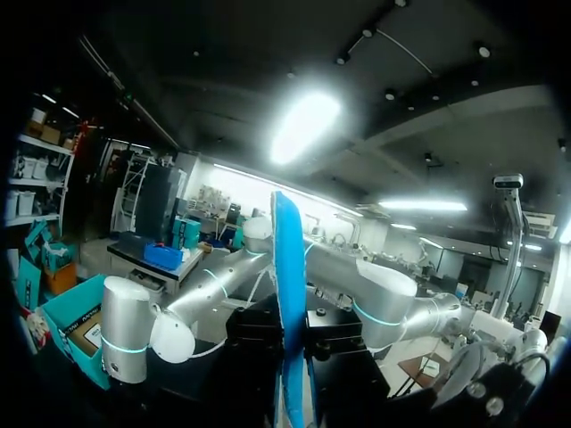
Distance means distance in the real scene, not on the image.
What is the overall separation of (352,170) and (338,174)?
1.348 ft

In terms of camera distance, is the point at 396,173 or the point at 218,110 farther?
the point at 396,173

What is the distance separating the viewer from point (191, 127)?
2.889 metres

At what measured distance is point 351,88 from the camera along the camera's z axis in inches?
54.08

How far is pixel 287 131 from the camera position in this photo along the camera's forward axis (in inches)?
75.34

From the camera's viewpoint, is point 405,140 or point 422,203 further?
point 422,203

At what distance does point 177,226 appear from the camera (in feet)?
4.861

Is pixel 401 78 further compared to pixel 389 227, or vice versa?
pixel 389 227

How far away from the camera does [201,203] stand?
150.54 inches

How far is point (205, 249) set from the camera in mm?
1863

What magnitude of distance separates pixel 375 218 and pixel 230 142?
3.717 m

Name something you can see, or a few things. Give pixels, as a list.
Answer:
- insole (287, 295)

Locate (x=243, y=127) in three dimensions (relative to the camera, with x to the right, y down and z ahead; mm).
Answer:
(-769, -1440, 2596)

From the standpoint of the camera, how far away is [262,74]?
1.445 meters

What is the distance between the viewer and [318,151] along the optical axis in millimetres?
2767

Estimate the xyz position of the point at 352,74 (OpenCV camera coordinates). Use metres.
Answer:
(0.515, -1.247, 1.194)

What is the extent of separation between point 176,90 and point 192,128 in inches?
47.49

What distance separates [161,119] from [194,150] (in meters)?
1.181
